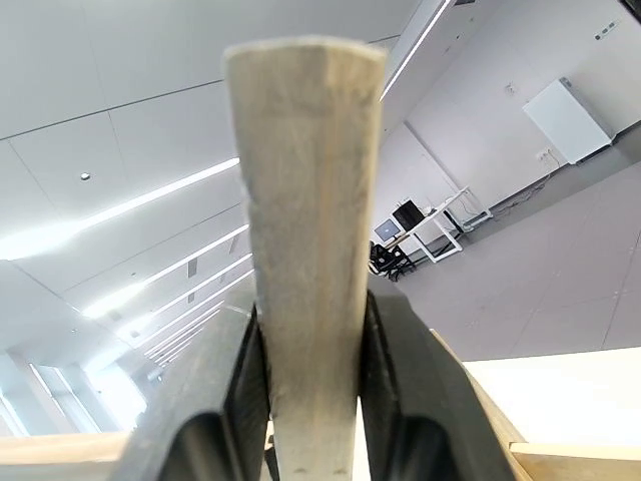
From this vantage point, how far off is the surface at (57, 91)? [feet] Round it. 5ft
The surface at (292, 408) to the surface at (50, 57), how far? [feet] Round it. 7ft
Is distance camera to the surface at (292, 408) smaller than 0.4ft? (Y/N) Y
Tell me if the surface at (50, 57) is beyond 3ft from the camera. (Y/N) Y
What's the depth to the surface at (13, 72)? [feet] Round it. 4ft
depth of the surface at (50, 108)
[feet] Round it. 5ft
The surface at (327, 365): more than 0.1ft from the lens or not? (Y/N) Y
